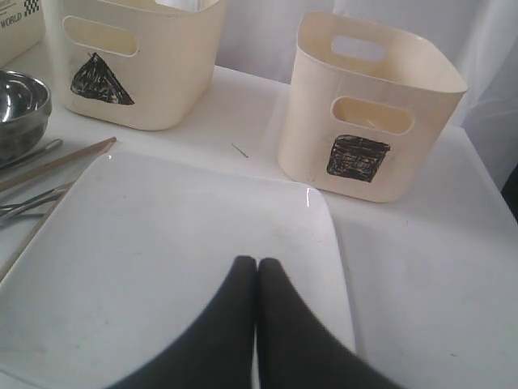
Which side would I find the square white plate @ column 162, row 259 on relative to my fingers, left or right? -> left
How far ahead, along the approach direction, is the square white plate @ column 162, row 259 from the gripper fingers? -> roughly 0.136 m
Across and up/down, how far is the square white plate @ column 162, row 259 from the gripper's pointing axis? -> left 0.063 m, then down 0.075 m
